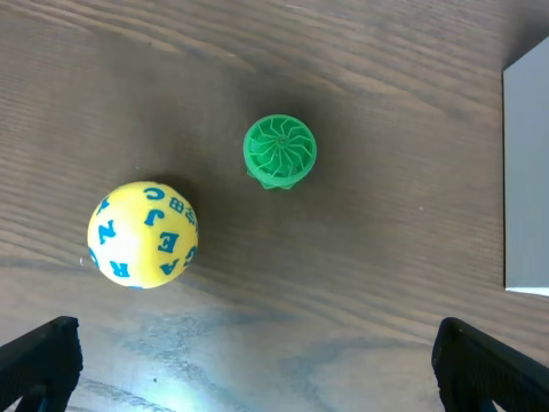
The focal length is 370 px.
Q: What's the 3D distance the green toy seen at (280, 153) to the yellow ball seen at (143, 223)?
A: 10.5 cm
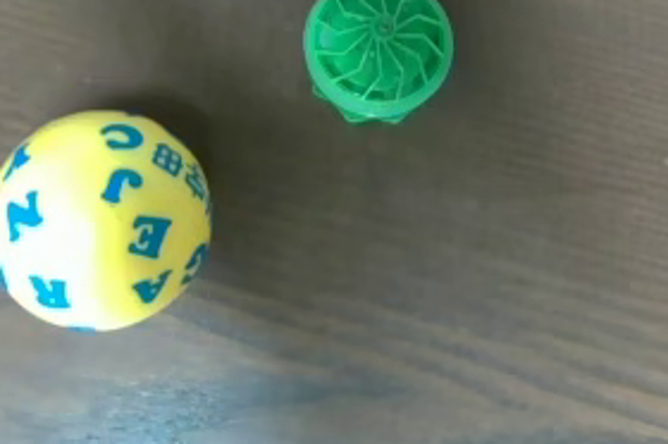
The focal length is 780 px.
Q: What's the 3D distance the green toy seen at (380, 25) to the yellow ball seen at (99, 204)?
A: 11.2 cm
